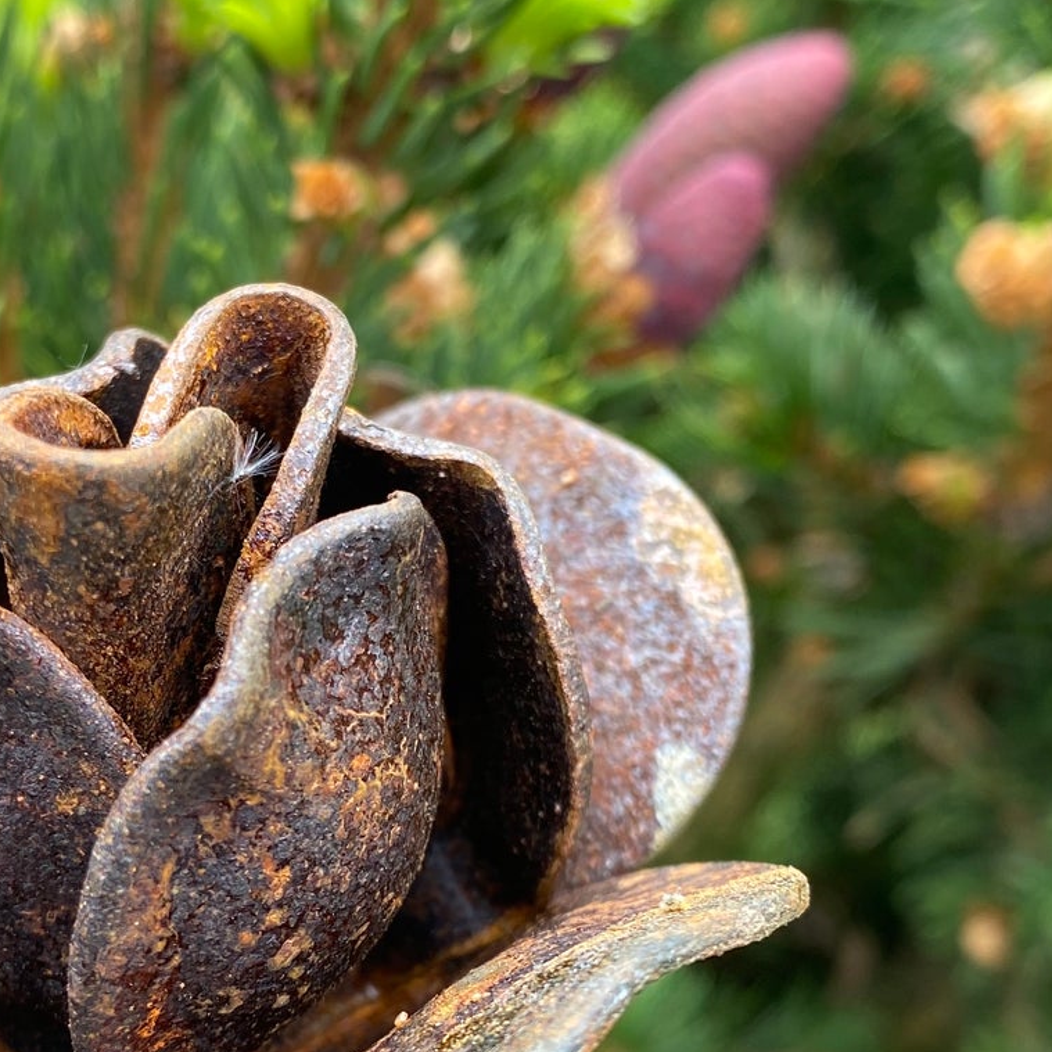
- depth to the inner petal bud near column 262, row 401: 15.7 centimetres.
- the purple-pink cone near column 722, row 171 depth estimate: 25.1 centimetres.
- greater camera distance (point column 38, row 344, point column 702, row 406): Point column 702, row 406.
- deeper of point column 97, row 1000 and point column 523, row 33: Point column 523, row 33.
